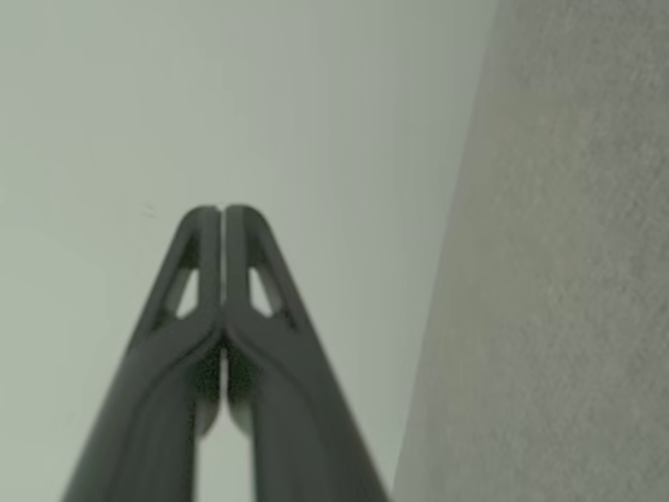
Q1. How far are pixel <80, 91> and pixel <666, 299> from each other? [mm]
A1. 529 millimeters

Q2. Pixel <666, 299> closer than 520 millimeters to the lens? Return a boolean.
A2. True

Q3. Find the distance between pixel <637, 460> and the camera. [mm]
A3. 231 millimeters

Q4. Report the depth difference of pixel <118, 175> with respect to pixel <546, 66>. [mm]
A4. 385 millimeters

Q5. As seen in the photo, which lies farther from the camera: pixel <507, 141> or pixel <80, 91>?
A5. Pixel <80, 91>

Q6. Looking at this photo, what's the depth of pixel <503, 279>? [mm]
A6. 323 millimeters

